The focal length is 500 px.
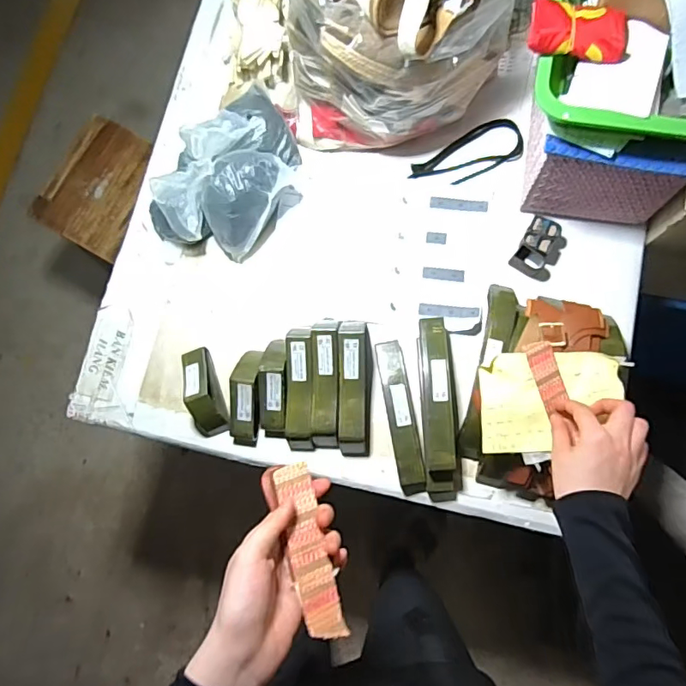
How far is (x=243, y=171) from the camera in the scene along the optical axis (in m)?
0.625

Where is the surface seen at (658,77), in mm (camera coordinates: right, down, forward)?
(308, -259, 475)

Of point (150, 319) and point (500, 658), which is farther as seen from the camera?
point (500, 658)

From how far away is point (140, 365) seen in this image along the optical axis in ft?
2.243

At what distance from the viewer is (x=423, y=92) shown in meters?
0.583

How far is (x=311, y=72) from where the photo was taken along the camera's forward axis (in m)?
0.628

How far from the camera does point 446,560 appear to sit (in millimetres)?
1320

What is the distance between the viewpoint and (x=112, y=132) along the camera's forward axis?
40.63 inches

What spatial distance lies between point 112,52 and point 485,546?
5.888 ft

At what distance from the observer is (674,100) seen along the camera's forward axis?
1.596ft

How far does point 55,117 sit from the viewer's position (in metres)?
1.472

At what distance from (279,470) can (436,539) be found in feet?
3.383

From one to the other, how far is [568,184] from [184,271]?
50.6 cm

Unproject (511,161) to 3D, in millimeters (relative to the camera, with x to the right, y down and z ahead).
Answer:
(234, -251, 683)

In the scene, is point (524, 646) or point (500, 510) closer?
point (500, 510)

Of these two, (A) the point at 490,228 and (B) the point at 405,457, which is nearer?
(B) the point at 405,457

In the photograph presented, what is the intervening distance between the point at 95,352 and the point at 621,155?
26.73 inches

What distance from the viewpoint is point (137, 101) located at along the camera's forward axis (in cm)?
151.7

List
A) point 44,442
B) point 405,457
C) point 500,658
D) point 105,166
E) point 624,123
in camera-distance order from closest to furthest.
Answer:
point 624,123
point 405,457
point 105,166
point 500,658
point 44,442

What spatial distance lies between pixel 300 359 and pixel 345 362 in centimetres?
5.6

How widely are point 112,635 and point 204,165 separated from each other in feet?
4.202

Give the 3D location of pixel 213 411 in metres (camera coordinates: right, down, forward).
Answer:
(-0.160, 0.085, 0.635)

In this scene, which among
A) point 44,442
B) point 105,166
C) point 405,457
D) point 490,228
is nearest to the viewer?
point 405,457
